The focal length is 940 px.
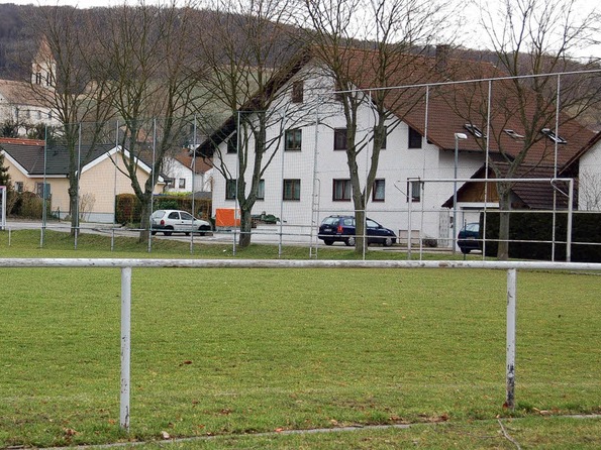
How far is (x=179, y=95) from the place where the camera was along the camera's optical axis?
155ft

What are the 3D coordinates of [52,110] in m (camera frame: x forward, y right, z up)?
(54.57, -14.39, 6.64)

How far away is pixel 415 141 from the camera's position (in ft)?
121

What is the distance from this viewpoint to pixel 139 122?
4626cm

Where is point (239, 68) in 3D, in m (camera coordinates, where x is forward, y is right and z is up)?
(45.01, -2.90, 7.51)

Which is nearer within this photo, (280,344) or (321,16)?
(280,344)

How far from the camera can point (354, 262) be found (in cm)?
719

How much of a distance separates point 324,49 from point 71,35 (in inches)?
699

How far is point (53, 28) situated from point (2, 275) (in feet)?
107

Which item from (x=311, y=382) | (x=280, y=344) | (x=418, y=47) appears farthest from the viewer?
(x=418, y=47)

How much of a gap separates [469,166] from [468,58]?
25.6ft

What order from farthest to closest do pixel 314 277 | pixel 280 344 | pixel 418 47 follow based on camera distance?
pixel 418 47, pixel 314 277, pixel 280 344

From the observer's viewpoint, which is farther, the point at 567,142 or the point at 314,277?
the point at 567,142

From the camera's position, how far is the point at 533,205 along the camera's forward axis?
1271 inches

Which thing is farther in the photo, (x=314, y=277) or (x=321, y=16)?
(x=321, y=16)

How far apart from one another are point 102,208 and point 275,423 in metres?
40.7

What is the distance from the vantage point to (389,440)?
6.65 metres

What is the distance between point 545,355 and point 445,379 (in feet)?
8.37

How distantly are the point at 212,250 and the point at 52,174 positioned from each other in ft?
55.8

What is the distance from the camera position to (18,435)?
21.8 feet

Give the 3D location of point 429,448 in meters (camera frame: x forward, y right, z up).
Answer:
(6.43, 0.88, -1.53)

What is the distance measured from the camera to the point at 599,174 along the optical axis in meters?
30.8

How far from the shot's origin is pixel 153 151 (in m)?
45.3
